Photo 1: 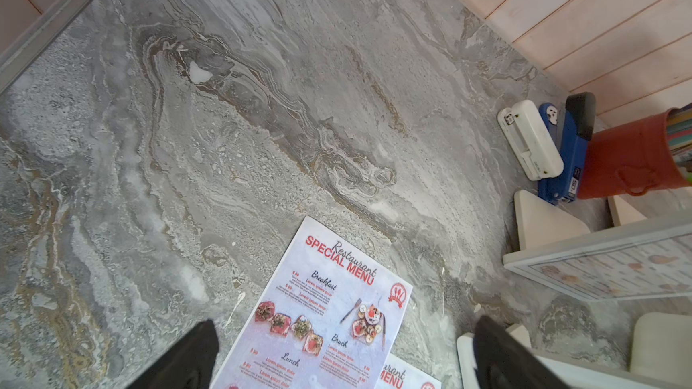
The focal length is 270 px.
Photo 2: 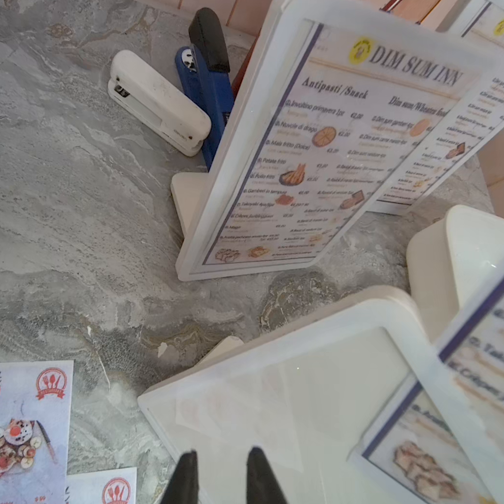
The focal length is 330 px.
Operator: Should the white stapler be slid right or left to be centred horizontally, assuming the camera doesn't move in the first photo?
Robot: left
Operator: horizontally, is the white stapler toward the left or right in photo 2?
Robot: left
